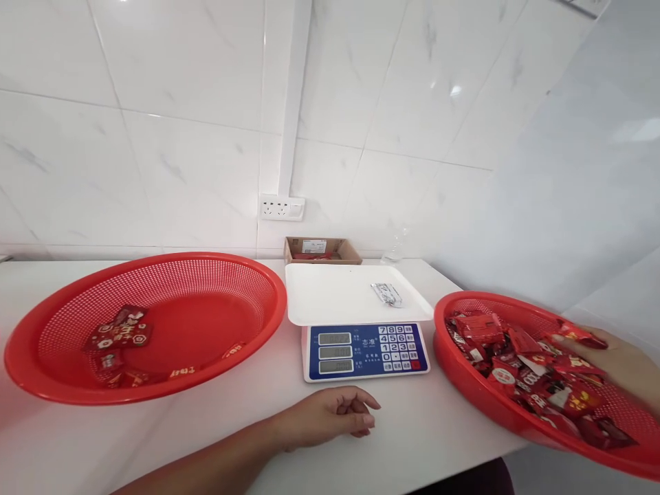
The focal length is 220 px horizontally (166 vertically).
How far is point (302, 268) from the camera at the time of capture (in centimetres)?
52.1

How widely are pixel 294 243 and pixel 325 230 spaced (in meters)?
0.114

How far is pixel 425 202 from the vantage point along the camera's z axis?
721mm

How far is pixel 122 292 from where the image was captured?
42.5 cm

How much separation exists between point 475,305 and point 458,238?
0.331 metres

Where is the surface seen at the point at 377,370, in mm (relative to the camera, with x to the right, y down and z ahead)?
(82, 283, 380)

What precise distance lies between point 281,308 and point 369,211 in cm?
47.9

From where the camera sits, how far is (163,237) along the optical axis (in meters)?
0.569

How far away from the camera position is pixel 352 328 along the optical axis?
40.4 centimetres

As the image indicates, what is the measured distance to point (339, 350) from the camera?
381 millimetres

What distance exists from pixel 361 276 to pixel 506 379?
1.128 feet

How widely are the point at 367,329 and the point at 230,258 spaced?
1.113 feet

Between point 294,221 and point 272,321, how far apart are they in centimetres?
39.0

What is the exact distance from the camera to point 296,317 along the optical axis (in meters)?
0.376

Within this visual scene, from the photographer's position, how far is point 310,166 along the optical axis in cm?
55.1

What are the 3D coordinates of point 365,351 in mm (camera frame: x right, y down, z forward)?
(63, 246, 388)

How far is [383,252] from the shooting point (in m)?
0.768

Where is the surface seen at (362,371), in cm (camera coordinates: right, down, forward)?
(5.6, 28.4, 37.3)
